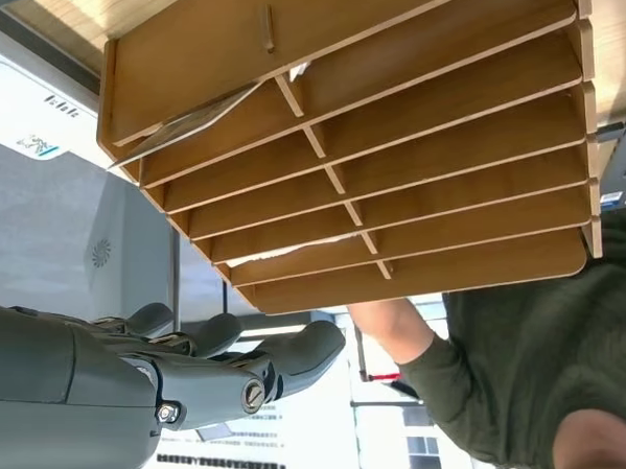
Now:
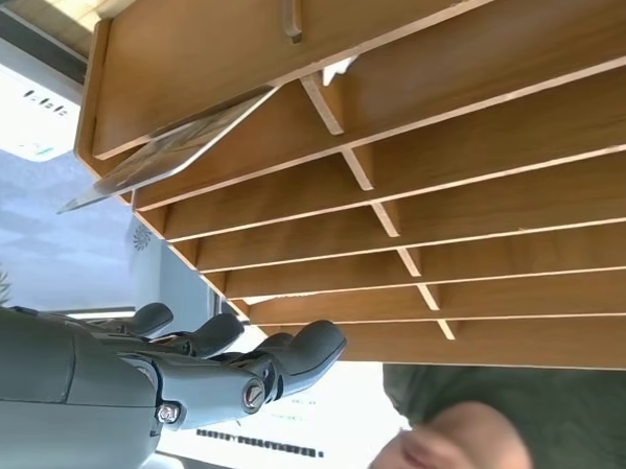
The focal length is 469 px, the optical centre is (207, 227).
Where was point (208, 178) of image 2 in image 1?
[202, 156]
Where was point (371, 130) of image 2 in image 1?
[323, 111]
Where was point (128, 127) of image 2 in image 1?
[138, 120]
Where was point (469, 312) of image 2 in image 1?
[399, 252]
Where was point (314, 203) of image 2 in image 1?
[282, 170]
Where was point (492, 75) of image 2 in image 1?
[395, 71]
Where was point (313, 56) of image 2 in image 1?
[283, 61]
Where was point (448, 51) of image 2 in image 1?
[368, 57]
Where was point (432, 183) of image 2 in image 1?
[364, 147]
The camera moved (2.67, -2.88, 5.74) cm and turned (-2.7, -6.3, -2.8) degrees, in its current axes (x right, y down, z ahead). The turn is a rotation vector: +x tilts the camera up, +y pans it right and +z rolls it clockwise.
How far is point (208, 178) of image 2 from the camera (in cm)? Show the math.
In image 1: (202, 156)
Lens distortion: small
With the camera's turn undone = (202, 156) rotated by (2.7, 6.3, 2.8) degrees = (258, 134)
Disparity in x = 258 - 208 = 50 px
Pixels from centre = 258 - 207 = 51 px
Depth = (focal length · move right - pixels from centre · move ahead) / disparity = (469 · 2.67 - 51 · 5.74) / 50 = (1252.23 - 292.74) / 50 = 959.49 / 50 = 19.2 cm
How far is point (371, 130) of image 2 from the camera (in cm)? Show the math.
In image 1: (323, 111)
Lens distortion: small
With the camera's turn undone = (323, 111) rotated by (2.7, 6.3, 2.8) degrees = (388, 90)
Disparity in y = 90 - 130 = -40 px
Pixels from centre = 90 - 227 = -137 px
Depth = (focal length · move down - pixels from centre · move ahead) / disparity = (469 · (-2.88) - (-137) · 5.74) / (-40) = (-1350.72 - (-786.38)) / (-40) = -564.34 / (-40) = 14.1 cm
